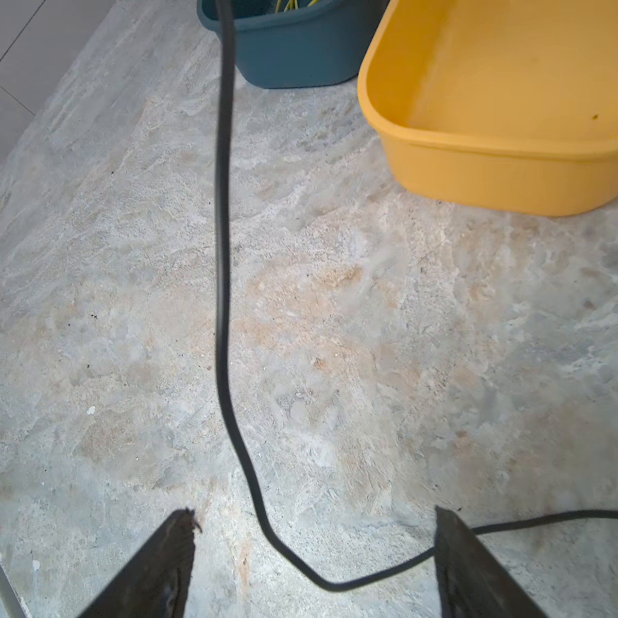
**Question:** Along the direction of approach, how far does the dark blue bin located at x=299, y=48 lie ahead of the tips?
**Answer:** 0.27 m

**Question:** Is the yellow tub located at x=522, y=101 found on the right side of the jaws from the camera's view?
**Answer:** yes

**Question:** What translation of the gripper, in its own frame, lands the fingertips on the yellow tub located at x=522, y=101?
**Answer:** 0.14 m to the right, 0.11 m up, 0.21 m forward

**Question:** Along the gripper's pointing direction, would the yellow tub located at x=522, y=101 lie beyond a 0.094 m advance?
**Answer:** yes

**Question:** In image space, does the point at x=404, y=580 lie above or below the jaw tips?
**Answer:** below

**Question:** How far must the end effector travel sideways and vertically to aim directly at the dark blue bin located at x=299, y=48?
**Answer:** 0.00 m to the left, 0.15 m up

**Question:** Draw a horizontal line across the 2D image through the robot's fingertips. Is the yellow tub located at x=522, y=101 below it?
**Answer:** no

